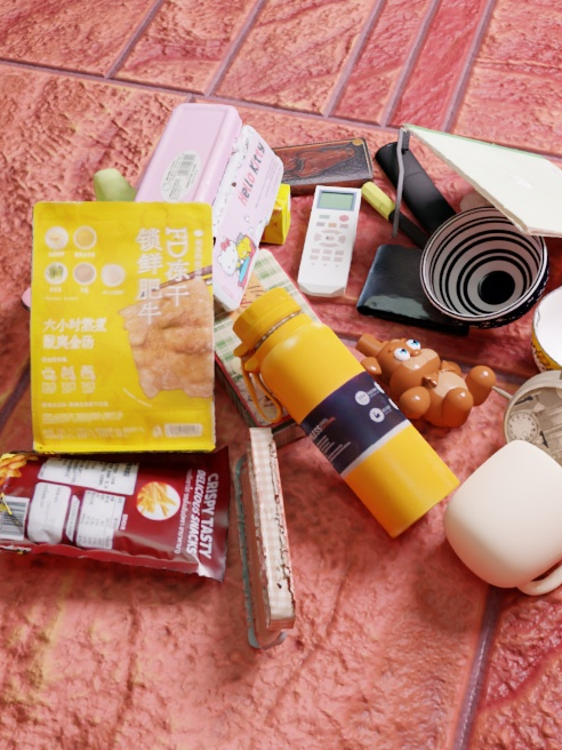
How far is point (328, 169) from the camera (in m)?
1.185
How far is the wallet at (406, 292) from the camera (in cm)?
107.0
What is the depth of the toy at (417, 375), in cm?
97.7
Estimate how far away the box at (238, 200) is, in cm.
103.1
